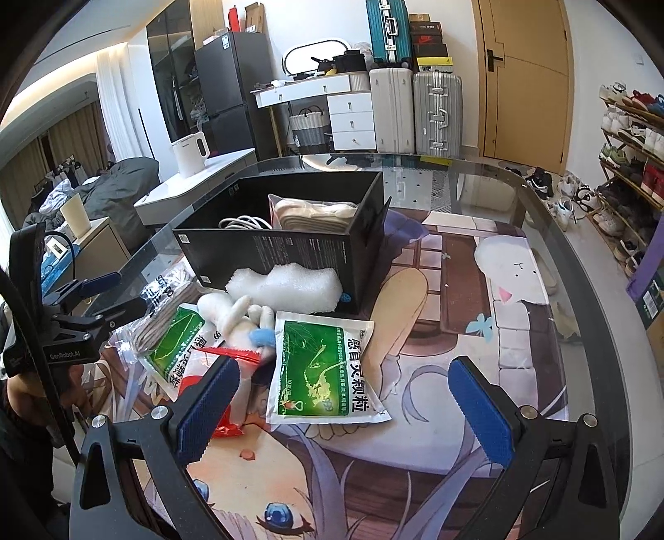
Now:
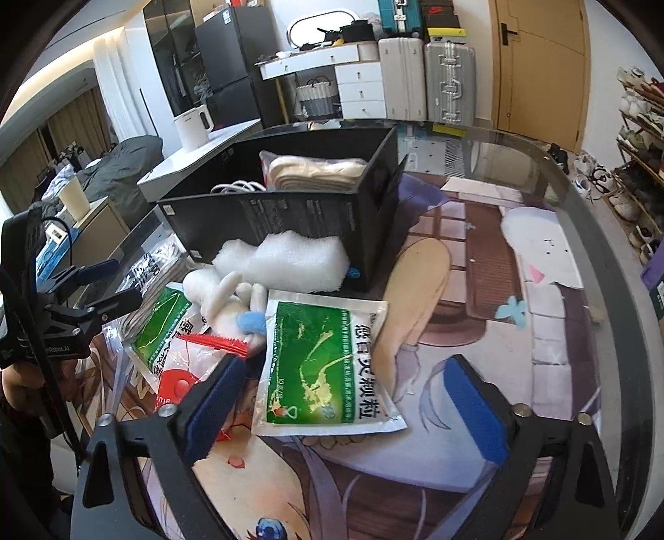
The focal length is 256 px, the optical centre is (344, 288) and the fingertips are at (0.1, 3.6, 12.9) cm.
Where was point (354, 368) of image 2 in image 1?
[347, 372]
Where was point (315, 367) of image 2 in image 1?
[316, 371]
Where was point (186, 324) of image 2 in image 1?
[200, 340]
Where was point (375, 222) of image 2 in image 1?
[363, 256]
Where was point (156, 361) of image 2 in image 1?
[172, 371]
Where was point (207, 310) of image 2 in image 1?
[223, 328]
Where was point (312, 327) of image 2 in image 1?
[313, 340]
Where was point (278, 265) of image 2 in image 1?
[284, 291]
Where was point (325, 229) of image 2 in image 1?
[323, 262]
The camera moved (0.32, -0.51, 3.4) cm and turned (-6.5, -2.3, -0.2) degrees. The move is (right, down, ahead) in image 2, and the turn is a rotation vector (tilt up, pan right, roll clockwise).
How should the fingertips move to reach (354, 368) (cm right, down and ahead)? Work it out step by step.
Match in image 1: (347, 372)
Lens distortion: small
Corrected for the turn = (347, 372) rotated by (6.5, 2.3, 0.2) degrees = (357, 341)
Parallax in y = 341 − 368 = -27 px
Pixels from centre = 341 − 288 = 53 px
Depth = (focal length × move down − pixels from centre × move ahead) / parallax = (256 × (-0.51) − 53 × 3.4) / (-27) = (-130.56 − 180.2) / (-27) = -310.76 / (-27) = 11.5 cm
Right of the camera ≈ 0.5 cm
Down from the camera ≈ 3.8 cm
Offset = (right, down, depth) − fingertips = (0.5, 3.8, 11.5) − (0.1, 3.6, 12.9) = (0.4, 0.2, -1.4) cm
Between the fingers? yes
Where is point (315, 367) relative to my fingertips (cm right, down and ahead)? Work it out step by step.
Match in image 1: (316, 371)
Lens distortion: small
Corrected for the turn = (316, 371) rotated by (6.5, 2.3, 0.2) degrees = (327, 340)
Parallax in y = 340 − 367 = -27 px
Pixels from centre = 340 − 288 = 52 px
Depth = (focal length × move down − pixels from centre × move ahead) / parallax = (256 × (-0.51) − 52 × 3.4) / (-27) = (-130.56 − 176.8) / (-27) = -307.36 / (-27) = 11.4 cm
Right of the camera ≈ -1.4 cm
Down from the camera ≈ 3.7 cm
Offset = (right, down, depth) − fingertips = (-1.4, 3.7, 11.4) − (0.1, 3.6, 12.9) = (-1.5, 0.1, -1.5) cm
Between the fingers? yes
